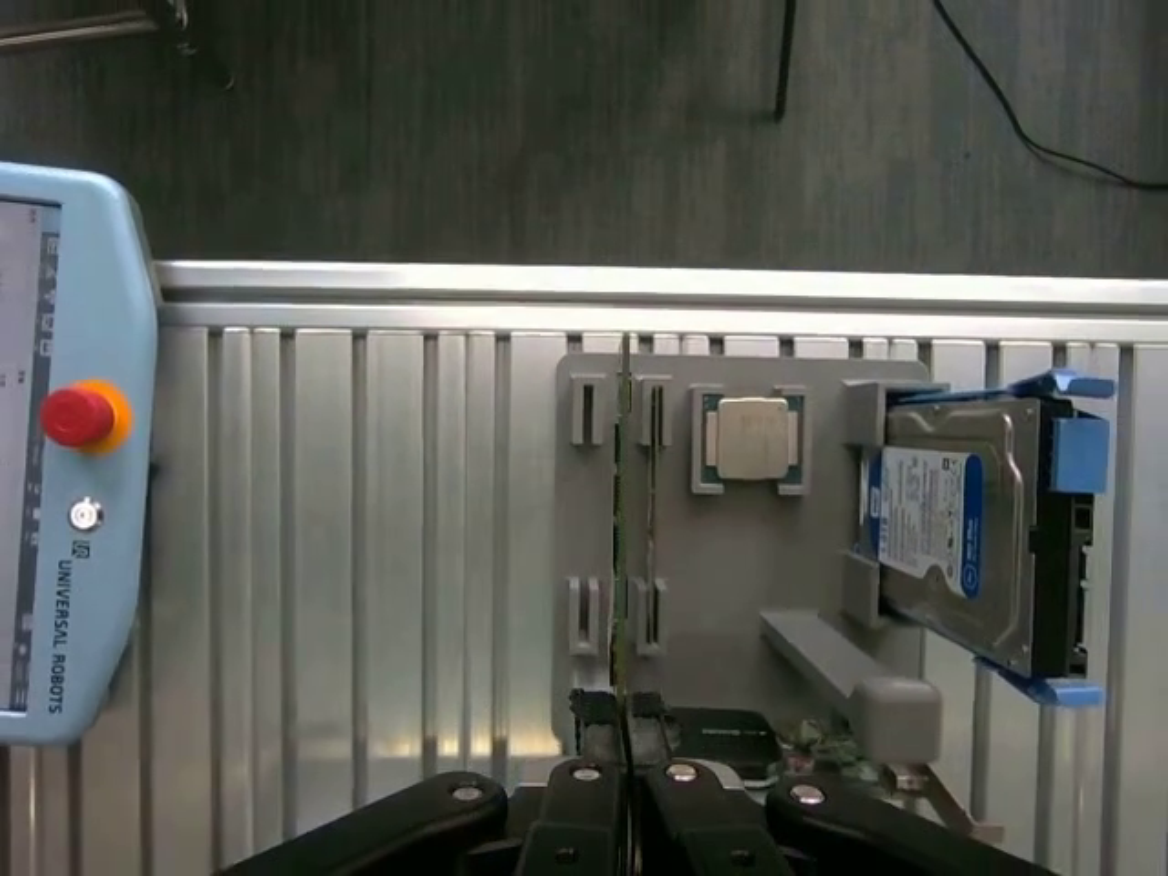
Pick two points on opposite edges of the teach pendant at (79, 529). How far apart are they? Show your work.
Physical span ≈ 28.8 cm
Endpoints: (79, 172), (79, 734)
Apparent span = 734 − 172 = 562 px
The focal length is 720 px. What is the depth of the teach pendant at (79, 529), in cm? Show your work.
Distance from the camera = focal length × physical span / apparent span = 720 × 28.8 / 562 = 36.9 cm
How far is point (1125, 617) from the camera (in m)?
0.42
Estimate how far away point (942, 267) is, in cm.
126.4
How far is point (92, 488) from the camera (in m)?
0.36
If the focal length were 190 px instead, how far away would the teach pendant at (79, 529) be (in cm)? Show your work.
Distance from the camera = focal length × physical span / apparent span = 190 × 28.8 / 562 = 9.7 cm
